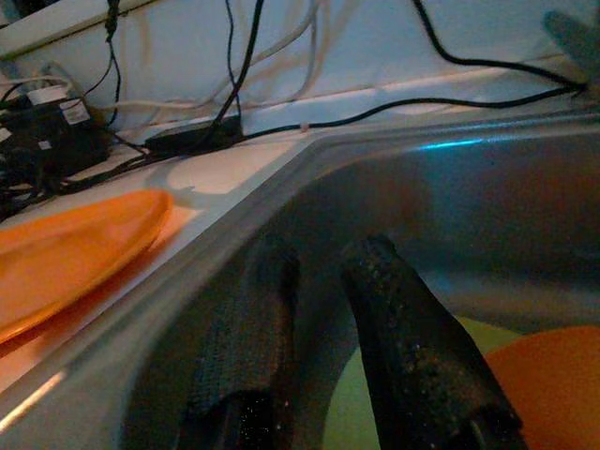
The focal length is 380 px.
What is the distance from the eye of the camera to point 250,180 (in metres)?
0.36

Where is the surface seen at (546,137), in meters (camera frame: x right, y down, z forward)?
(0.200, -0.069, 0.296)

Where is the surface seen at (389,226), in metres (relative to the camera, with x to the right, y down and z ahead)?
(0.090, 0.003, 0.364)

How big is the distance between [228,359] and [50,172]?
624mm

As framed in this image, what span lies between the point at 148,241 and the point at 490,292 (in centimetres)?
31.3

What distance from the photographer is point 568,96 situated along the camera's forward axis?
33.1 cm

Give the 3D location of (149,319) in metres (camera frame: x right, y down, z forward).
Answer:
(-0.077, 0.050, 0.196)

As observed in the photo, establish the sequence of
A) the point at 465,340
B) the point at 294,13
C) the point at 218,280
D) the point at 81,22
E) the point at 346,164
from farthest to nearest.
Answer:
the point at 81,22 > the point at 294,13 > the point at 346,164 > the point at 218,280 > the point at 465,340

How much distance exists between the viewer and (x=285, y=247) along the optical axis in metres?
0.09

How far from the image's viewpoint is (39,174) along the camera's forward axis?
47.9cm

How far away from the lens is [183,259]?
244mm

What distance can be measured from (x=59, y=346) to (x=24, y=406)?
38 mm

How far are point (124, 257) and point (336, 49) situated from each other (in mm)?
333

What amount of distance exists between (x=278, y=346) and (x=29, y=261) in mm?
312

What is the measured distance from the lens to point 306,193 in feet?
1.07

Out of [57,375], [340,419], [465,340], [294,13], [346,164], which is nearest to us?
[465,340]

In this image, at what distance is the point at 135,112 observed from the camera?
596 mm

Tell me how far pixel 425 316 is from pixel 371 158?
29.9 centimetres

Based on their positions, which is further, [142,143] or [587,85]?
[142,143]

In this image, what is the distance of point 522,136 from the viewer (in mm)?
305

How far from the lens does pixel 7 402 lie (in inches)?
6.34

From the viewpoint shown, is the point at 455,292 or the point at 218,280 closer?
the point at 218,280
